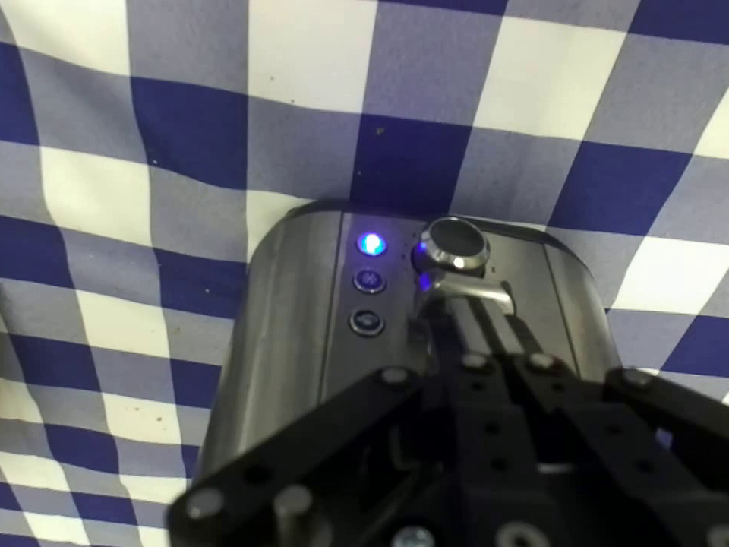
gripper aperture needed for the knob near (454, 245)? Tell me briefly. 0.025 meters
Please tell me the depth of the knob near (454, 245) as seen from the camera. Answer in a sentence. The knob near (454, 245) sits about 0.191 meters away.
